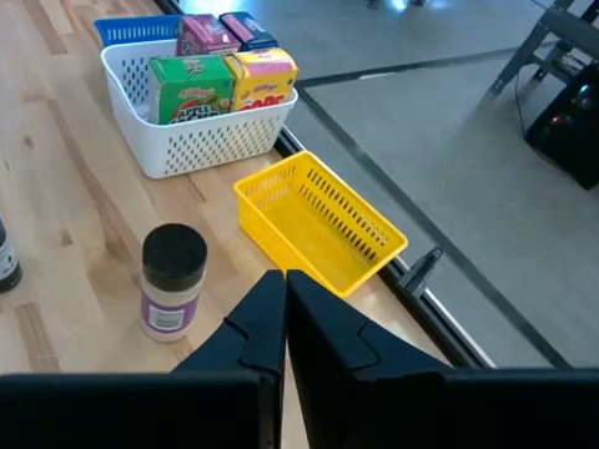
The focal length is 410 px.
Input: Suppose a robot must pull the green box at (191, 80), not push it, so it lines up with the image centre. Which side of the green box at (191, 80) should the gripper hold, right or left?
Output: Right.
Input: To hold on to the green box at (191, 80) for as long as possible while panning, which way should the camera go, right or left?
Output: Left.
